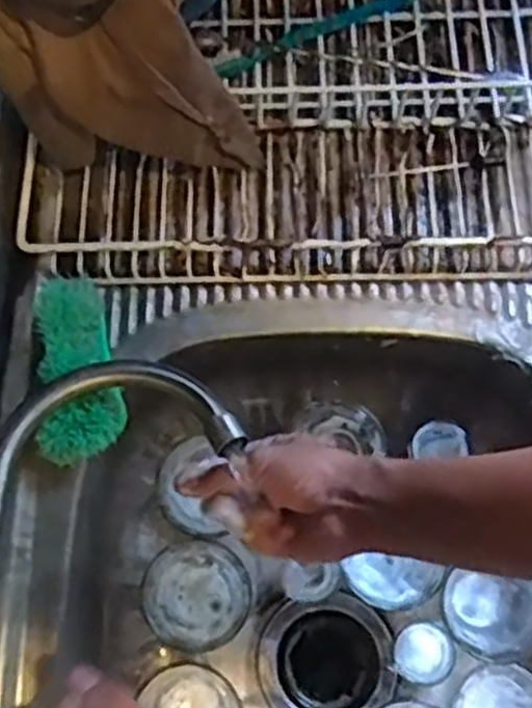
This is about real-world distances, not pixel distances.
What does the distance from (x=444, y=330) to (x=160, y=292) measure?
0.691 feet

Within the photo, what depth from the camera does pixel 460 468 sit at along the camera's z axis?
440mm

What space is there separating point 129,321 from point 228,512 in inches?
6.58

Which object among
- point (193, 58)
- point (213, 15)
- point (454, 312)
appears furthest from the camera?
point (213, 15)

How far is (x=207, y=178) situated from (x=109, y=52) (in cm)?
15.9

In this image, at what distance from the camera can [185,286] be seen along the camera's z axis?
0.614 metres

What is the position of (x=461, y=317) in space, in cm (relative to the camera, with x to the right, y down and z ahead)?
(14.3, -2.7, 61.0)

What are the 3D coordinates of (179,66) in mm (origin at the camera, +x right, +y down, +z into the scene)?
(-54, -178, 509)

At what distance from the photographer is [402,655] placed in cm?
62.8

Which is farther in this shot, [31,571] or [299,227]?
[299,227]

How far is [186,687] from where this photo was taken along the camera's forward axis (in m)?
0.643

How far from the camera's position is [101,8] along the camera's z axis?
46.4cm

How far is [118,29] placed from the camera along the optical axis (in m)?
0.477

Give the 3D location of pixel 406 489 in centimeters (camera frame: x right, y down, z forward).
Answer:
(7.7, 7.5, 46.2)

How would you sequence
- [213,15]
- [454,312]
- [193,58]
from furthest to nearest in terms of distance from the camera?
[213,15] > [454,312] > [193,58]

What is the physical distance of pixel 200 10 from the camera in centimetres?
66.1

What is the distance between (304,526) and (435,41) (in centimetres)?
40.3

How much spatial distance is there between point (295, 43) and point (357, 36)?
5.0 centimetres

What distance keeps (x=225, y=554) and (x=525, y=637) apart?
9.24 inches

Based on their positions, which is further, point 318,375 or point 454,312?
point 318,375

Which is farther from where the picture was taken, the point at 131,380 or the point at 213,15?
the point at 213,15

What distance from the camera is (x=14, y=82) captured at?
49.8 cm

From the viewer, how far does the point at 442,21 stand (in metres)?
0.660
